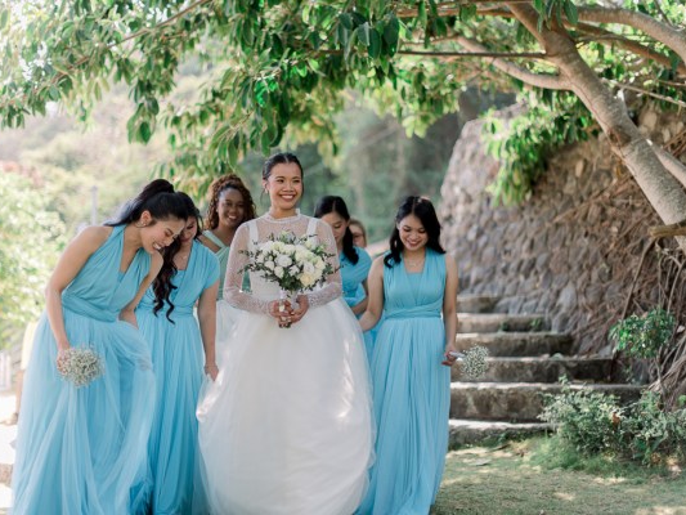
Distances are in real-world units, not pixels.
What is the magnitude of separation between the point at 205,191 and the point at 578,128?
3.64 m

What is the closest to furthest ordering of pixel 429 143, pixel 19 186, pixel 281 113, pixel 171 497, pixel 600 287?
pixel 171 497, pixel 281 113, pixel 600 287, pixel 19 186, pixel 429 143

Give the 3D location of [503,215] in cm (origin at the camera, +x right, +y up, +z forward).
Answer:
(194, 50, 1136)

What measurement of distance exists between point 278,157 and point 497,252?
656 cm

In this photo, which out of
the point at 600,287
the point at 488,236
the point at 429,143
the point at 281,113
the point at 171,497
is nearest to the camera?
the point at 171,497

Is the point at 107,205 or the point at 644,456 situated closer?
the point at 644,456

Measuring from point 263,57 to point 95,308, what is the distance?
2.37 metres

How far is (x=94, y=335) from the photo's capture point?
452 centimetres

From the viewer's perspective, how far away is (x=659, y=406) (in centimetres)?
720

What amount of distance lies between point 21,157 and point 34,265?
55.8ft

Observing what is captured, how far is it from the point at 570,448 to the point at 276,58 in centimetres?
346

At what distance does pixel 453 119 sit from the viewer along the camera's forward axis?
73.8ft

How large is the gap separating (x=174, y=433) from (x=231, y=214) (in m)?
1.61

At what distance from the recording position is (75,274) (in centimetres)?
438

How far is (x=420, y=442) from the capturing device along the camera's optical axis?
17.9 feet

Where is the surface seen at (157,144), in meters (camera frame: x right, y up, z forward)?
(-5.02, 3.05, 25.36)

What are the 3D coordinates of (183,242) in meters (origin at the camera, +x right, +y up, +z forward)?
(-0.94, 0.09, 5.51)

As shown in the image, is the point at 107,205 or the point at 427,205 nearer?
the point at 427,205

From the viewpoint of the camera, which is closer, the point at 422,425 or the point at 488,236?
the point at 422,425

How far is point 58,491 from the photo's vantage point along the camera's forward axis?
431cm

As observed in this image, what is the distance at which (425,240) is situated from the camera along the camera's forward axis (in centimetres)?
570

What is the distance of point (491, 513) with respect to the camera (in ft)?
17.9

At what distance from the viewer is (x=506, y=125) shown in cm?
1111
